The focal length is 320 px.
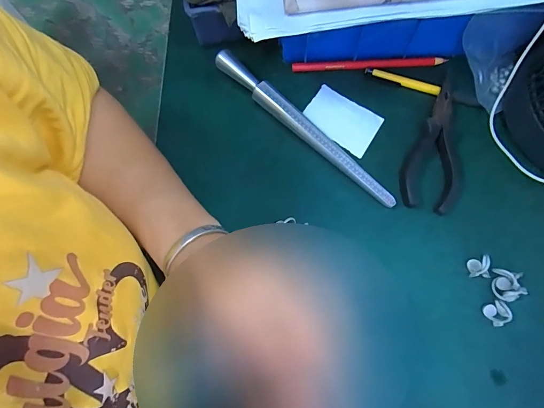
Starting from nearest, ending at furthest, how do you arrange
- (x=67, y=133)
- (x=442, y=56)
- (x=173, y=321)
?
(x=67, y=133) < (x=173, y=321) < (x=442, y=56)

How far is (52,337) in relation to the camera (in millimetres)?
161

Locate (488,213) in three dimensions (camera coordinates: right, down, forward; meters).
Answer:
(0.211, 0.009, 0.316)

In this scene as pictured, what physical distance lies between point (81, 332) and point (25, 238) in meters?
0.06

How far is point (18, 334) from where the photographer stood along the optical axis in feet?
0.49

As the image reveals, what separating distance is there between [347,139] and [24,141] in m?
0.27

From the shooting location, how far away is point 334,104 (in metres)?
0.35

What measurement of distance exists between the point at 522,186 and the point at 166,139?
36.5 centimetres

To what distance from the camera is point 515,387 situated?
275 mm

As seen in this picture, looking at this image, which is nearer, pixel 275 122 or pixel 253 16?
pixel 253 16

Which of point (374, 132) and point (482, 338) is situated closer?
point (482, 338)

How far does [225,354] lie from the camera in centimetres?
27.1

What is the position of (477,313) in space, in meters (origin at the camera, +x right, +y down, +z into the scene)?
(0.184, 0.099, 0.291)

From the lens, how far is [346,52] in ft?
1.15

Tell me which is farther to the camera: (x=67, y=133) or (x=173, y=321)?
(x=173, y=321)

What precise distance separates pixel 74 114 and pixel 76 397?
17.2 centimetres

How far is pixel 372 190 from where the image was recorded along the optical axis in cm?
31.6

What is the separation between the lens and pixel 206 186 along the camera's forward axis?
325 mm

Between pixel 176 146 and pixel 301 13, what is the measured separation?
0.571 ft

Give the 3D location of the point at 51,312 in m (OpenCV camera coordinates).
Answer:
(-0.108, 0.053, 0.159)

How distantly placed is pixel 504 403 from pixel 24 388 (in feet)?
1.12

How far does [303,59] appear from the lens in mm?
358

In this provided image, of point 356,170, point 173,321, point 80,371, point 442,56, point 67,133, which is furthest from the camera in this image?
point 442,56
